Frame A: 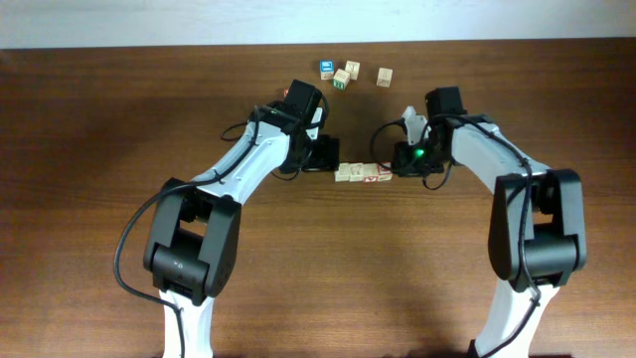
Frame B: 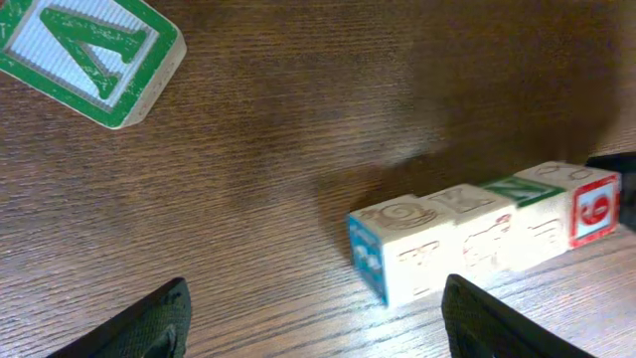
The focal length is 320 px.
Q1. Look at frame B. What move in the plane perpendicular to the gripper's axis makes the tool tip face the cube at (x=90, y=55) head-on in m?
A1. left: 0.05 metres, up: 0.07 metres

